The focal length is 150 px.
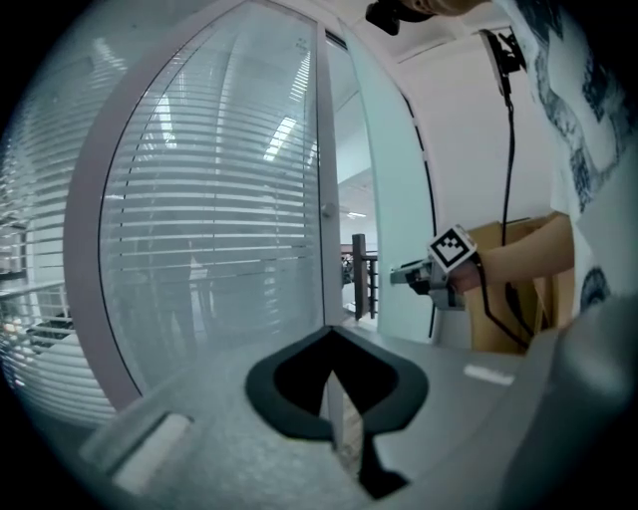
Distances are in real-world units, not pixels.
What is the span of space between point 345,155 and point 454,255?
7.051 ft

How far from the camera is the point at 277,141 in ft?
0.830

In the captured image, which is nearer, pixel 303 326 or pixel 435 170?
pixel 303 326

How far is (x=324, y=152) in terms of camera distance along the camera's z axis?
30.4 centimetres

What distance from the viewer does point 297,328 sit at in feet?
0.897

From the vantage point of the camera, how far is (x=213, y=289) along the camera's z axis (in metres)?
0.194

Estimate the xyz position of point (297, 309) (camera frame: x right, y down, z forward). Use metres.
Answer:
(-0.049, 0.108, 0.275)

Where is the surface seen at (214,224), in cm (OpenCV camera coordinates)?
(-16.4, -4.3, 19.6)

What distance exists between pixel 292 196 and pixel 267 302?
0.652 ft

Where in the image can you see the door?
(394, 198)

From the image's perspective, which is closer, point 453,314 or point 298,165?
point 298,165

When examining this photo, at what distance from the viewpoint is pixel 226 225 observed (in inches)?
8.17

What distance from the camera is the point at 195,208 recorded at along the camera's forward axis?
17.9 cm

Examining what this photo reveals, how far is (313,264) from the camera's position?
291mm

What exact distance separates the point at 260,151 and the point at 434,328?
47.84 inches

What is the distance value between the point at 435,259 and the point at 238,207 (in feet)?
1.140

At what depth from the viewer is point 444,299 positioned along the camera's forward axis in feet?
0.756
